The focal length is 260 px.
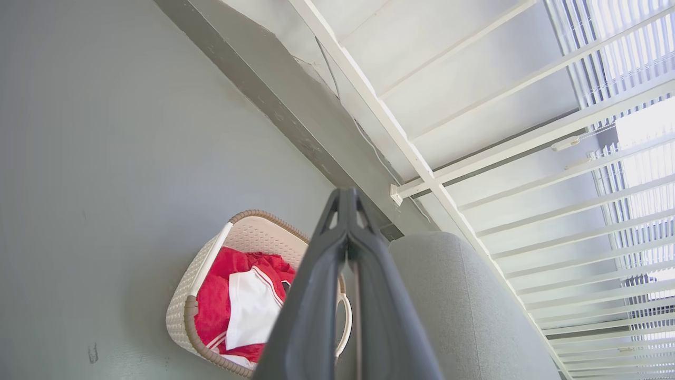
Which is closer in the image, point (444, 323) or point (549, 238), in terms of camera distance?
point (444, 323)

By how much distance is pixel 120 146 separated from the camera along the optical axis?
0.439 m

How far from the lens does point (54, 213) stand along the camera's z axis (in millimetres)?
342

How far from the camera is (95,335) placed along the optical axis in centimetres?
32.9

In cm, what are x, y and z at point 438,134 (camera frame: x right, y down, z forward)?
(42.7, -19.6, 108.0)

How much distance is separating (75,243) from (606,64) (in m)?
1.252

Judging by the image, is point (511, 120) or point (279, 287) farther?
point (511, 120)

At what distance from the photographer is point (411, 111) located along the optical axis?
1021mm

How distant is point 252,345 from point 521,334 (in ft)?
2.042

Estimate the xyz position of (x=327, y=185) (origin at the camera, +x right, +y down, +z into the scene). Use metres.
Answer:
(-0.032, 0.015, 0.866)

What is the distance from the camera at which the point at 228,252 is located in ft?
1.565

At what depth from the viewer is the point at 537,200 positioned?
0.993 metres

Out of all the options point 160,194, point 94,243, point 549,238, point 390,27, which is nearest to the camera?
point 94,243

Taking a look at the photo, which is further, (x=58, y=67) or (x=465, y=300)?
(x=465, y=300)

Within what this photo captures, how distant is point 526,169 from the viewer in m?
0.977

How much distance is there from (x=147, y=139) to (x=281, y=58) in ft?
1.636

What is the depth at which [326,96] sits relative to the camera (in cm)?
96.0

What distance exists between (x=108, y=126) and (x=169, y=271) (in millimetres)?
275

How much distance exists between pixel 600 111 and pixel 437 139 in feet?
1.648

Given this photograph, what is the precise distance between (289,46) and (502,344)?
3.387 feet

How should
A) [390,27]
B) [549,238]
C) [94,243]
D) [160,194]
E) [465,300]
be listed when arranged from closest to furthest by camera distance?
[94,243], [160,194], [465,300], [390,27], [549,238]

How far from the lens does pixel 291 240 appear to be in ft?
1.638

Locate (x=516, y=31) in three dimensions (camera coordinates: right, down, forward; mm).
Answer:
(539, -448, 750)
